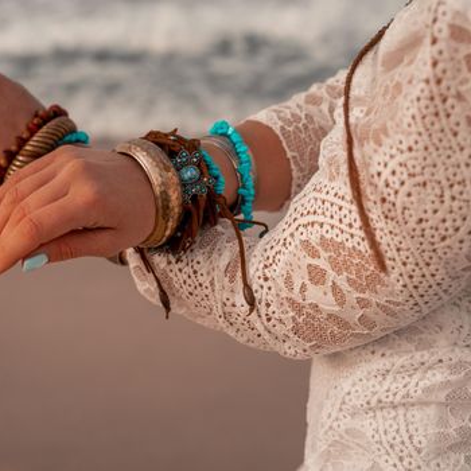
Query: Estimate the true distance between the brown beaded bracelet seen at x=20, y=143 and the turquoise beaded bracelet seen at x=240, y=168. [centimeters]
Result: 14.6 cm
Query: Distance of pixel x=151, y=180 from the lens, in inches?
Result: 33.8 in
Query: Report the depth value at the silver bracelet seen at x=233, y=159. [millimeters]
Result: 983 mm
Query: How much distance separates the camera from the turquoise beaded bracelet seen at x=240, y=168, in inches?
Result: 38.7 in
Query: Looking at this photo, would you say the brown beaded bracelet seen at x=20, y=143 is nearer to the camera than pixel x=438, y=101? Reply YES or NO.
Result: NO
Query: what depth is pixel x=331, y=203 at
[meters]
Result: 0.816 m
